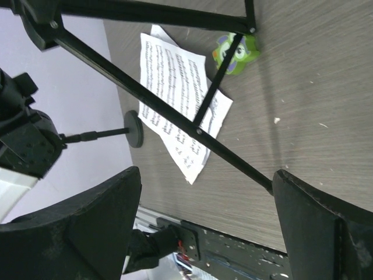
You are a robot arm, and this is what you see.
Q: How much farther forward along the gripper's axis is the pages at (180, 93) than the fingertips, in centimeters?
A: 32 centimetres.
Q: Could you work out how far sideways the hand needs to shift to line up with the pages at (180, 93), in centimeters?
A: Left: 6 centimetres.
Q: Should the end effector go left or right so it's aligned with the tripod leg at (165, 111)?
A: Left.
